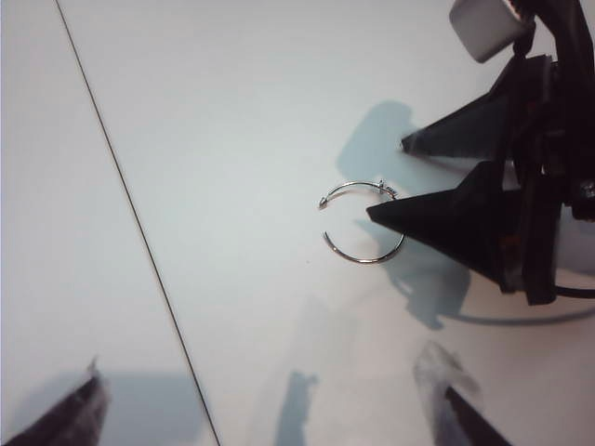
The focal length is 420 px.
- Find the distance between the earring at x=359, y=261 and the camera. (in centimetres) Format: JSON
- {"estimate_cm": 25.5}
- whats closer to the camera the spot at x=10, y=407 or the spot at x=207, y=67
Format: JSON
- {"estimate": "spot at x=10, y=407"}
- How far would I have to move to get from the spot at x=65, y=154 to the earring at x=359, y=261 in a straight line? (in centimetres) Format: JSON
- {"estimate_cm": 19.3}
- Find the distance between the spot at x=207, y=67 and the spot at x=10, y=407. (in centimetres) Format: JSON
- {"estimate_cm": 23.9}
